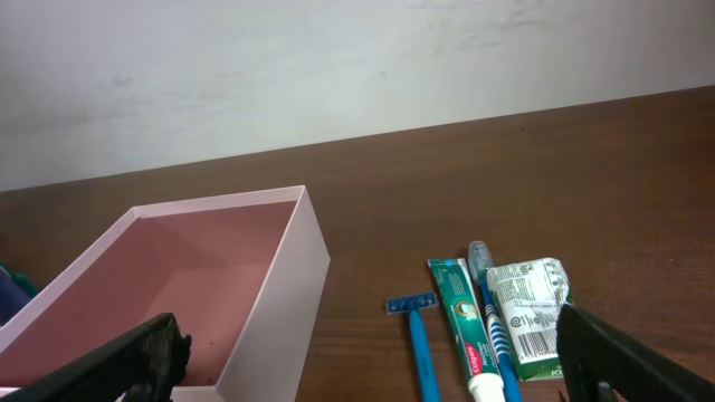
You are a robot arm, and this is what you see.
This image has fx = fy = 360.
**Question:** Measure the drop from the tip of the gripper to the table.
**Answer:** 16.8 cm

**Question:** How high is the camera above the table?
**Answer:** 24.7 cm

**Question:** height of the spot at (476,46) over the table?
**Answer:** 11.6 cm

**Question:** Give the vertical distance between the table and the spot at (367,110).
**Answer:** 4.6 cm

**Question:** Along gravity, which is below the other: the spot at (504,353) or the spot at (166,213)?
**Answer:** the spot at (504,353)

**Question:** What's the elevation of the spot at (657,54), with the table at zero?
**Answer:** 5.9 cm

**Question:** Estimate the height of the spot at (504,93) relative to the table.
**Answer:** 3.7 cm

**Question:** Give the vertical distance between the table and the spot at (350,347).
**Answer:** 0.0 cm

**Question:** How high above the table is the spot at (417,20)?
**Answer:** 16.6 cm

